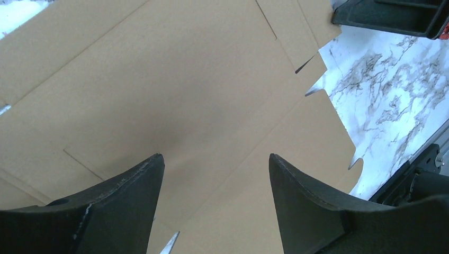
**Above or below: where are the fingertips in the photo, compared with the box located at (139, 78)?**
below

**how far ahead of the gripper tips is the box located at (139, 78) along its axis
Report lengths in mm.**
68 mm

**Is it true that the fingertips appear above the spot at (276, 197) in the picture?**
yes

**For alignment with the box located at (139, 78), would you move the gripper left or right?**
left

